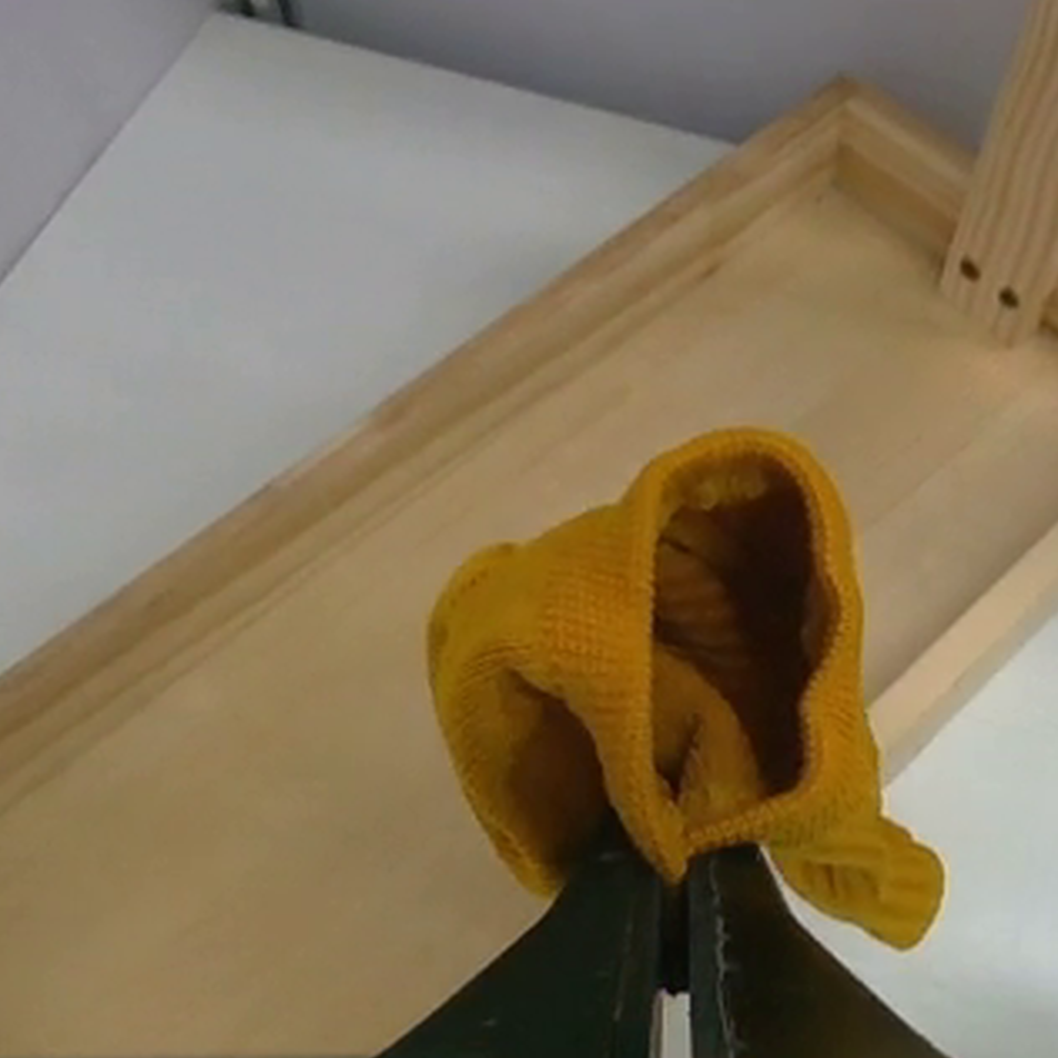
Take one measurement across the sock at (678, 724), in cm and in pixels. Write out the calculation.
Physical span ≈ 4.6 cm
Edges: (460, 783), (858, 677)
Span in pixels = √((858 - 460)² + (783 - 677)²) = 412 px
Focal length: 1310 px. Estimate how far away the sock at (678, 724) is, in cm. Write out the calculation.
Distance from the camera = focal length × physical span / span in pixels = 1310 × 4.6 / 412 = 14.6 cm
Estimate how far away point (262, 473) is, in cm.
55.4
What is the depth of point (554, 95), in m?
0.683
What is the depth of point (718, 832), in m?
0.135
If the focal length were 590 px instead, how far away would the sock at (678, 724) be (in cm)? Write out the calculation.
Distance from the camera = focal length × physical span / span in pixels = 590 × 4.6 / 412 = 6.6 cm
